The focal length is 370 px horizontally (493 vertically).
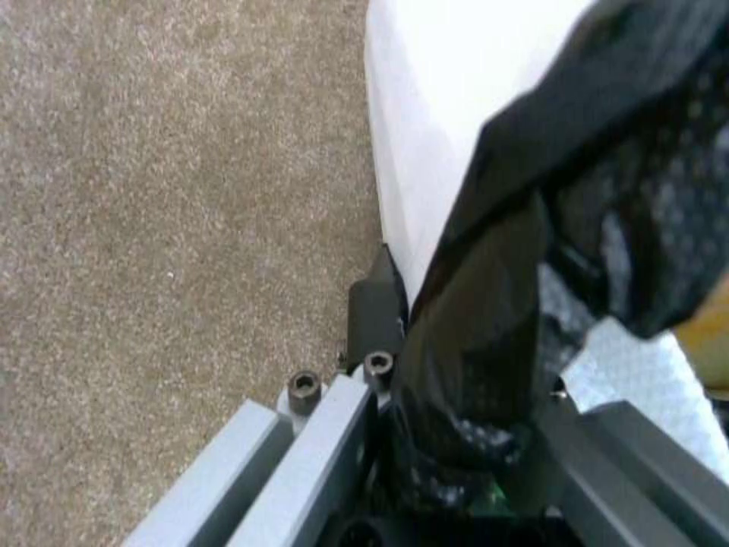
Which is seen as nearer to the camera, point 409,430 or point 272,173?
point 409,430

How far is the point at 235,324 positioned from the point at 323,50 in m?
0.175

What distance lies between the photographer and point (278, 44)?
0.920 ft

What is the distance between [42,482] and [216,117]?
0.186 metres

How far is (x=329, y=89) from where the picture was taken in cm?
29.4

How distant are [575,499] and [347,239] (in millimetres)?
228

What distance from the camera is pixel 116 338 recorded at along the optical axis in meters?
0.213

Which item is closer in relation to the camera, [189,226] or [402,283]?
[402,283]

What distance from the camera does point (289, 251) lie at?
0.864ft

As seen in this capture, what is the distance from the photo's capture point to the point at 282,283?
0.258 metres

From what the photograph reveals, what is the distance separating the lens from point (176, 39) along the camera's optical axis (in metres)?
0.249

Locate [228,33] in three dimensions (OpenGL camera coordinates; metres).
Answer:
(-0.096, 0.127, -0.265)

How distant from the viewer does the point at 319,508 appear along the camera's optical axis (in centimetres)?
6.6

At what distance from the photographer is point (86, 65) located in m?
0.225

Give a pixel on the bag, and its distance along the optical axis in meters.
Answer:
(487, 320), 0.057 meters

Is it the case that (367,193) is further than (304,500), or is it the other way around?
(367,193)

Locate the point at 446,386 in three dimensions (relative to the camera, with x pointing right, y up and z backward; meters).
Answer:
(0.015, -0.015, -0.064)
